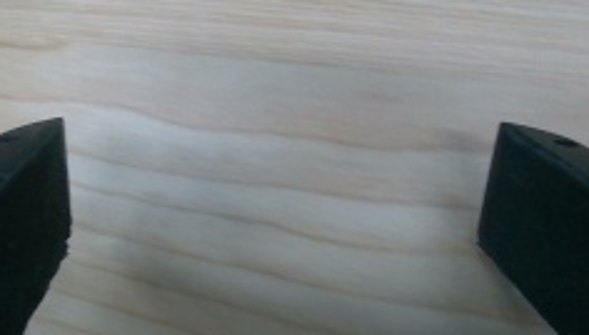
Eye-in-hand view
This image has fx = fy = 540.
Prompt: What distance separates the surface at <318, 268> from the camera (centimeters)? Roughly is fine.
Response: 11 cm.

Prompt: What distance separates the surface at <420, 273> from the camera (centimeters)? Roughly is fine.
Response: 11 cm.

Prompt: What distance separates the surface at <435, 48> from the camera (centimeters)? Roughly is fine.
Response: 13 cm.

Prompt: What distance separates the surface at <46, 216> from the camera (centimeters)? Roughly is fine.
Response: 8 cm.

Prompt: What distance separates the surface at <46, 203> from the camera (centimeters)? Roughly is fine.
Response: 8 cm.

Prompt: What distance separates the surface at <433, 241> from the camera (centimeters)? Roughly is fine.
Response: 11 cm.

